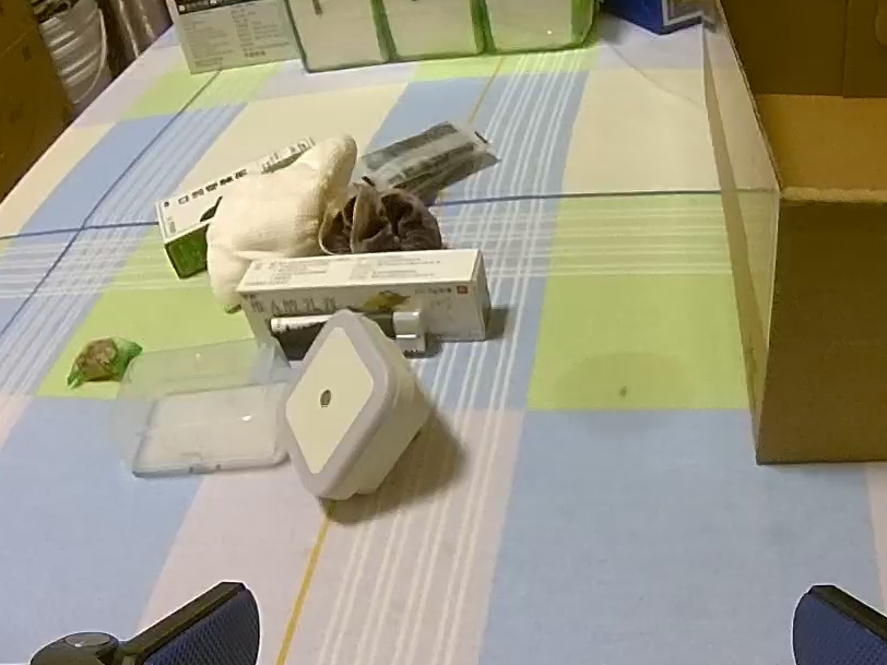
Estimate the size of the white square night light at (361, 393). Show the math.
Physical span ≈ 6.9 cm
Opposite edges: (300, 476), (398, 344)
Apparent span = √((398 − 300)² + (476 − 344)²) = 164 px
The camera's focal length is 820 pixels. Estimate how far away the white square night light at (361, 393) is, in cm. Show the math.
Depth = focal length × physical span ÷ apparent span = 820 × 6.9 ÷ 164 = 34.5 cm
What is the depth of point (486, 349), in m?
0.40
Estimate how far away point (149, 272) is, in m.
0.49
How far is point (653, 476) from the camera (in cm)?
33.3
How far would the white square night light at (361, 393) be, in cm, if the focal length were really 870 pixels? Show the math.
Depth = focal length × physical span ÷ apparent span = 870 × 6.9 ÷ 164 = 36.6 cm
